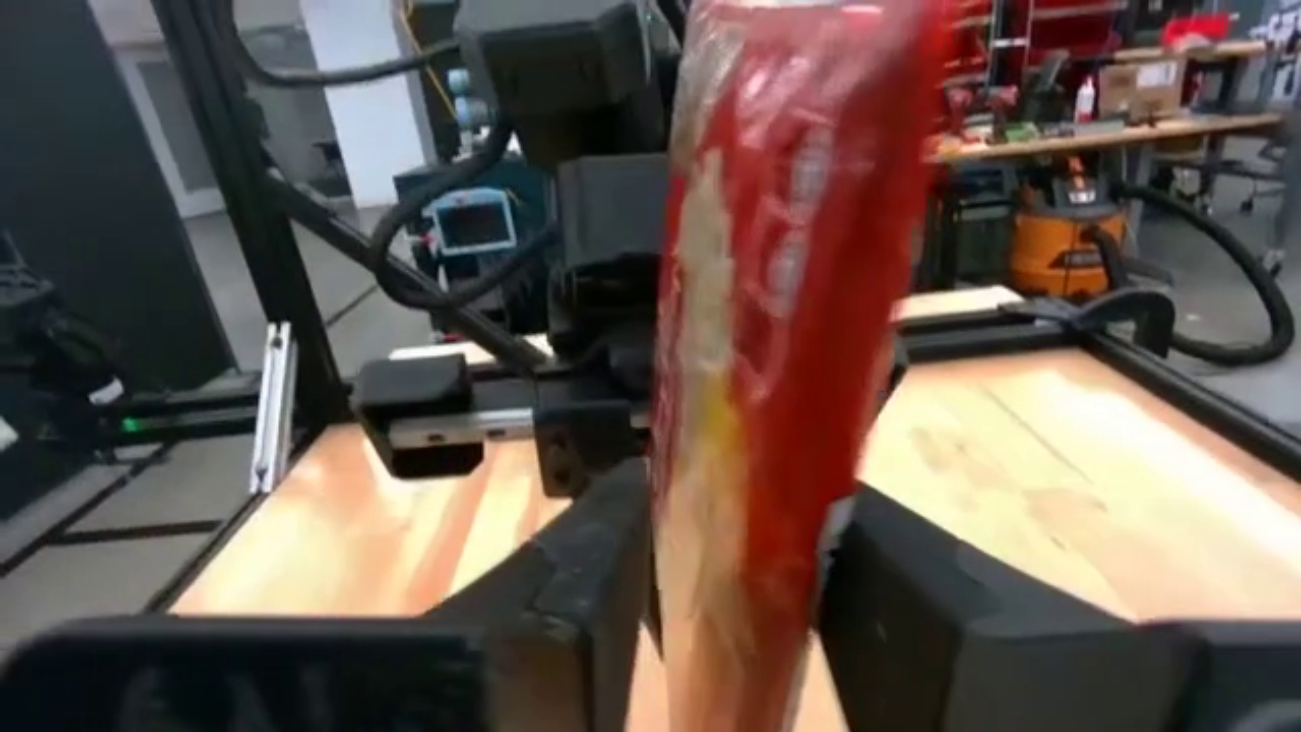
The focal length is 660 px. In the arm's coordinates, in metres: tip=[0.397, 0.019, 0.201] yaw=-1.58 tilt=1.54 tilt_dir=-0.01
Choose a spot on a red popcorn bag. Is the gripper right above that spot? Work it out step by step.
Red popcorn bag: pixel (806, 110)
Going straight down, the gripper lands at: (716, 481)
Offset right in the image ≈ 0.011 m
Offset up in the image ≈ -0.024 m, after correcting for the viewing angle (in raw pixels, the point is above the landing spot)
Image right, in the arm's axes = (cos(yaw), sin(yaw)) = (cos(-1.58), sin(-1.58)) = (-0.009, -1.000)
Image up, in the arm's axes = (-sin(yaw), cos(yaw)) = (1.000, -0.009)
Move = offset right · image right + offset up · image up = 0.011 · (-0.009, -1.000) + (-0.024) · (1.000, -0.009) = (-0.024, -0.011) m
Target = tip + move = (0.397, 0.019) + (-0.024, -0.011) = (0.373, 0.008) m
Length of the move = √((-0.024)² + (-0.011)²) = 0.026 m
Lined up (within 0.02 m)? 0.026 ≥ 0.02, so no
